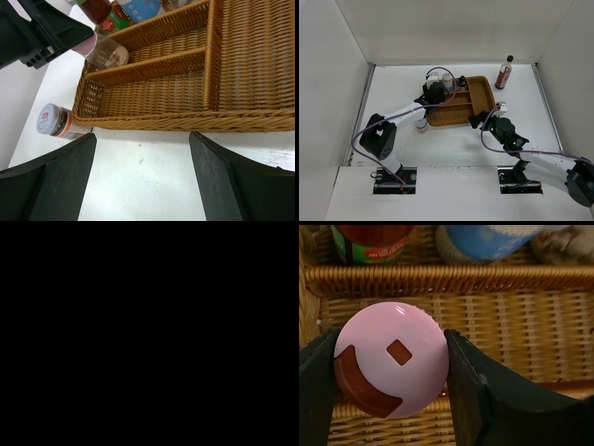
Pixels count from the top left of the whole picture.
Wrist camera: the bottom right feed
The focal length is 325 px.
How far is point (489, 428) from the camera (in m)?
0.07
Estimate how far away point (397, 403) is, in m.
0.12
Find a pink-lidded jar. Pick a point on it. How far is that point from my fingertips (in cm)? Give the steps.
Where the fingertips would meet: at (392, 337), depth: about 14.9 cm
Pink-lidded jar: at (392, 360), depth: about 12.3 cm
Ahead = object depth - fingertip depth = 12.3 - 14.9 = -2.6 cm
Right of the fingertips: about 0.1 cm
Down from the fingertips: about 0.6 cm
Total distance = sqrt(ahead^2 + right^2 + down^2) = sqrt((-2.6)^2 + 0.1^2 + 0.6^2) = 2.7 cm
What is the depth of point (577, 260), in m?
0.24
